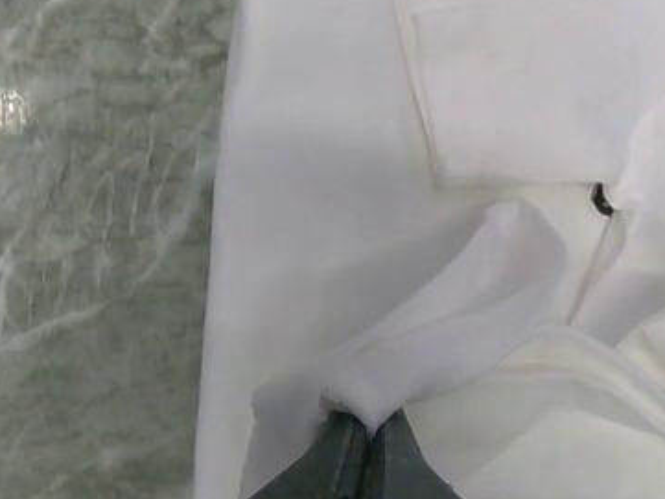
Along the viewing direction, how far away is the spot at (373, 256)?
240 mm

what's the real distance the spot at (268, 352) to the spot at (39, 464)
75 mm

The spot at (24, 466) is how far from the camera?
214 mm

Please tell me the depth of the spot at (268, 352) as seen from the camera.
233 mm

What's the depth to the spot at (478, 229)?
241 mm

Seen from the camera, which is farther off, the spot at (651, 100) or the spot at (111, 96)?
The spot at (651, 100)

